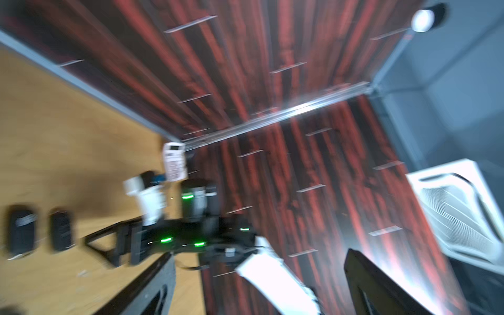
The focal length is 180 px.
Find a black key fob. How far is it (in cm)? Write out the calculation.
Position in the image: (62, 240)
Endpoints: (58, 209), (63, 250)
Span in pixels = √((63 - 58)² + (250 - 209)²) = 41 px
Actual span ≈ 7.2 cm
Depth = focal length · actual span / span in pixels = 180 · 7.2 / 41 = 31.6 cm
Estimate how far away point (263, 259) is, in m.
0.309
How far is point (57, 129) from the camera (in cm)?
37.0
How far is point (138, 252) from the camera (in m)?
0.286
